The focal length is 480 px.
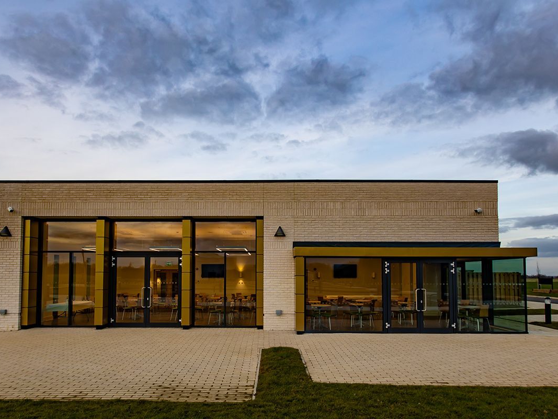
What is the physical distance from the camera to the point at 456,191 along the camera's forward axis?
1564cm

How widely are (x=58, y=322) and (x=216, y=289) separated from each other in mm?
5233

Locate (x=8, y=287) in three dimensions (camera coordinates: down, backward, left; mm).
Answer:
(2440, -14896, 8432)

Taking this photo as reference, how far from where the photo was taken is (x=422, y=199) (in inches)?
612

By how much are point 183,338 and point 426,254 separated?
730 cm

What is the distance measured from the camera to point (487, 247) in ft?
47.4

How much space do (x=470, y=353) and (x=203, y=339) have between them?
261 inches

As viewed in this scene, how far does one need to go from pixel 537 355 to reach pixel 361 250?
16.8ft

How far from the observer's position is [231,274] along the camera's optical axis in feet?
50.9

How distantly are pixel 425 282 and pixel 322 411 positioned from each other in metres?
8.65

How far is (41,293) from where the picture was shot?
15446 mm

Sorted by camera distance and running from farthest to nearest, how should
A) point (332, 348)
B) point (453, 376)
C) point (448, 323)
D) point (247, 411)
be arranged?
point (448, 323) > point (332, 348) > point (453, 376) > point (247, 411)

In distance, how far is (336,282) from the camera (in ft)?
48.1

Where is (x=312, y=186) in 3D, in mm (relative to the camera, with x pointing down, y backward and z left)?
(-740, -15516, -1077)

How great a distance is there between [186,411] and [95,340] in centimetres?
729

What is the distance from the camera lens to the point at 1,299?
14.8 metres

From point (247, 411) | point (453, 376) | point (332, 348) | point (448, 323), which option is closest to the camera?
point (247, 411)

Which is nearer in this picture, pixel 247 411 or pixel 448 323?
pixel 247 411

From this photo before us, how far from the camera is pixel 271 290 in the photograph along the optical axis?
49.0 feet

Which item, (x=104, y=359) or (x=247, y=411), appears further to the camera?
(x=104, y=359)

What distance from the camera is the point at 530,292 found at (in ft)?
140

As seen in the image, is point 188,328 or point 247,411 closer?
point 247,411

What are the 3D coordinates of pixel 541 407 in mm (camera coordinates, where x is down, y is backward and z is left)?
(2787, -6913, -3690)
